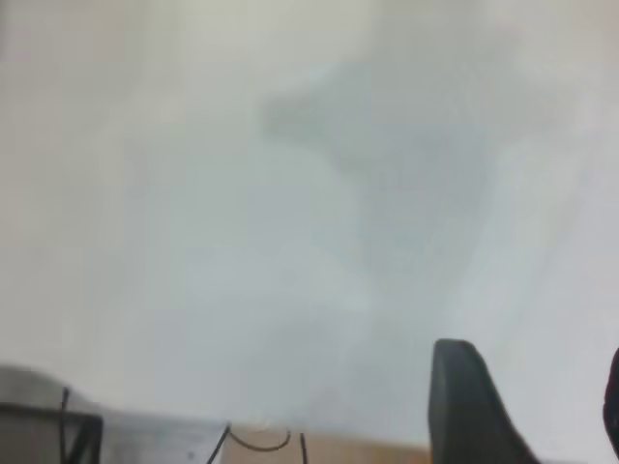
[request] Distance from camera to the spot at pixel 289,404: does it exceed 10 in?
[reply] yep
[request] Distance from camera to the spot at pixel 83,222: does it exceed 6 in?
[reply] yep
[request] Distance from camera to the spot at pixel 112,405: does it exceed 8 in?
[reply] yep
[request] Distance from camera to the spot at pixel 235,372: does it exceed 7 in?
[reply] yep
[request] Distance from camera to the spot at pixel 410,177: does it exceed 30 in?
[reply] nope
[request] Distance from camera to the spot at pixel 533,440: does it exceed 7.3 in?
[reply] yep
